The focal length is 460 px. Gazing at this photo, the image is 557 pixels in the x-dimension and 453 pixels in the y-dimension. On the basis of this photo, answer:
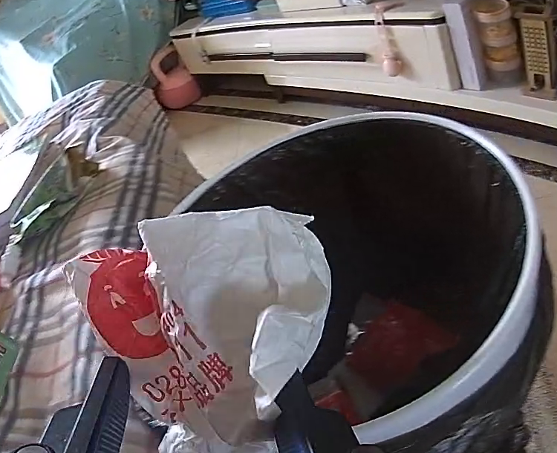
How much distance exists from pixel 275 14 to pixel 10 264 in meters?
1.186

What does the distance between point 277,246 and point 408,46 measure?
3.413 ft

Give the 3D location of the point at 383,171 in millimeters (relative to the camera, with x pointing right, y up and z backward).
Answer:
(66, 34, -278)

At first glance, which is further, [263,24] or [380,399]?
[263,24]

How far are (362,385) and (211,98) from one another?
1.639 meters

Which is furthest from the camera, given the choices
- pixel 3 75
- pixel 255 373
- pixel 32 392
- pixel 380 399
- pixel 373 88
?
pixel 3 75

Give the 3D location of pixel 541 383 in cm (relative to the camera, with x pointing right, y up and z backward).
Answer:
(27.9, -15.2, -39.5)

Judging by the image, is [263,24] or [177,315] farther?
[263,24]

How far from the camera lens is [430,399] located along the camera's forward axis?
0.421 ft

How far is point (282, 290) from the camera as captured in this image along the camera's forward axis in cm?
10.4

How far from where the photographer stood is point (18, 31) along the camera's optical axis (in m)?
1.675

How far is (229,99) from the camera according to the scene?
171.0 centimetres

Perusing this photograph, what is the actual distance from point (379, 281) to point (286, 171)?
0.104 meters

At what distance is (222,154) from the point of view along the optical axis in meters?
1.418

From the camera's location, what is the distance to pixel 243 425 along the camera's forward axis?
10.5 centimetres

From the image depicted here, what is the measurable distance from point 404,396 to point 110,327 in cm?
21.1

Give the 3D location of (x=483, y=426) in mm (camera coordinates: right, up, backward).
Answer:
(72, -64, -132)

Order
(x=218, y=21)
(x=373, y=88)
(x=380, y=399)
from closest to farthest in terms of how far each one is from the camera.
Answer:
(x=380, y=399), (x=373, y=88), (x=218, y=21)

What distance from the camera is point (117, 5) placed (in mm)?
1590

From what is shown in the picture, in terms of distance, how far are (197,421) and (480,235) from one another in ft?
0.632

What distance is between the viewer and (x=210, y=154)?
1.445m

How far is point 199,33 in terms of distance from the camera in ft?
5.001

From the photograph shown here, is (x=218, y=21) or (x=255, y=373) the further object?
(x=218, y=21)
